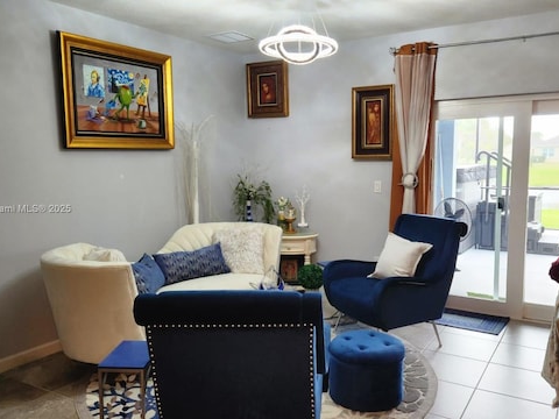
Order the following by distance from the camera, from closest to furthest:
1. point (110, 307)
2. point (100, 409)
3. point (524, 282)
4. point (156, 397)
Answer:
point (156, 397) < point (100, 409) < point (110, 307) < point (524, 282)

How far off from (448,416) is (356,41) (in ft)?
11.1

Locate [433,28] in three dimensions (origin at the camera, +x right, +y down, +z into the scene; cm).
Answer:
(135, -159, 423)

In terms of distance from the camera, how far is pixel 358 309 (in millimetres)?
3447

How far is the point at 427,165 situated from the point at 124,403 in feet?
9.97

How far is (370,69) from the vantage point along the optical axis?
4.61 meters

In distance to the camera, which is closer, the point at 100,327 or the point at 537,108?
the point at 100,327

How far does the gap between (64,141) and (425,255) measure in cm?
283

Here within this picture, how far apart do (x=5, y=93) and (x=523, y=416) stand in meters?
3.76

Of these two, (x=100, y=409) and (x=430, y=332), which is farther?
(x=430, y=332)

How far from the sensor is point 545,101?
390 cm

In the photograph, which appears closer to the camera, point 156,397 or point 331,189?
point 156,397

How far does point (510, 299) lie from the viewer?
13.7 feet

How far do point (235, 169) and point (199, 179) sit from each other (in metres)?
0.62

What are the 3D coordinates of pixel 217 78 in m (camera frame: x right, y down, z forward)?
(-0.64, -1.35, 5.06)

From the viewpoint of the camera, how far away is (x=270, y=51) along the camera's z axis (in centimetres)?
340

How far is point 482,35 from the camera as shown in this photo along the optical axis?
4.03 meters

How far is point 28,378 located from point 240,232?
6.35 feet

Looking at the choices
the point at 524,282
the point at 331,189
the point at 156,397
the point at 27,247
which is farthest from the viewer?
the point at 331,189

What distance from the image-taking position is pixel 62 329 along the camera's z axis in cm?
314

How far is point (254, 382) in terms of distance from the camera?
1933mm

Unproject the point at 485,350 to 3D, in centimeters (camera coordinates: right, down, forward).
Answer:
(150, 103, 351)

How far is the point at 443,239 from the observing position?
3.62m
